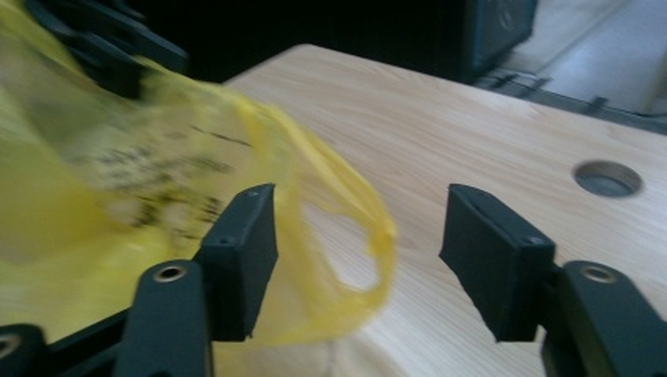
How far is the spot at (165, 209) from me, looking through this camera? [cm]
20.5
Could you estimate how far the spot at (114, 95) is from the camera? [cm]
20.0
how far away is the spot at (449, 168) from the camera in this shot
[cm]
34.6
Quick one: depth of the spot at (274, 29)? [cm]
125.3
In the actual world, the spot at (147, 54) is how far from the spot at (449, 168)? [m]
0.278
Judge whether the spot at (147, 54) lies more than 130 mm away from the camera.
Yes.
